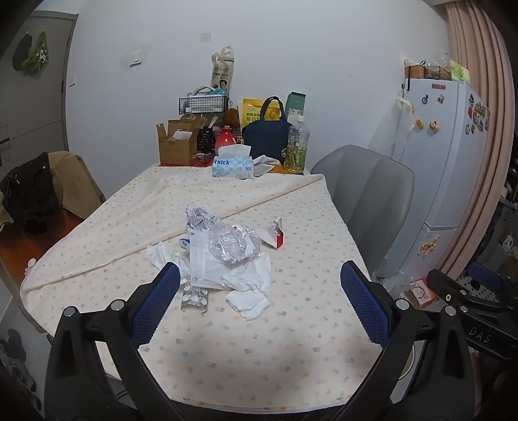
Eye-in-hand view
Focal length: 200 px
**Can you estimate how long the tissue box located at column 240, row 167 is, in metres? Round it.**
Around 0.13m

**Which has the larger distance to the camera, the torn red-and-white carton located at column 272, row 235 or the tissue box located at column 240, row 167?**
The tissue box

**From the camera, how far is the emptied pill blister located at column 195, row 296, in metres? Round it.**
Around 0.24m

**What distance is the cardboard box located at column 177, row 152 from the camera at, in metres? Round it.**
Around 0.73m

